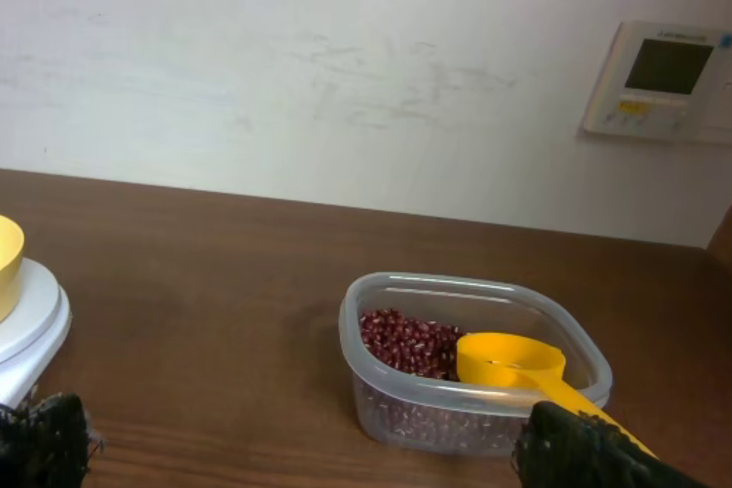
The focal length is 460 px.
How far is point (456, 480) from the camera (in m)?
0.282
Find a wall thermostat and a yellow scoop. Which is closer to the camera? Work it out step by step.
Wall thermostat: pixel (662, 78), depth ≈ 53.3 cm
Yellow scoop: pixel (505, 371), depth ≈ 26.9 cm
Depths: 26.9 < 53.3
Answer: yellow scoop
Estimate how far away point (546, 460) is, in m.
0.087
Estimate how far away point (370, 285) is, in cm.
32.7
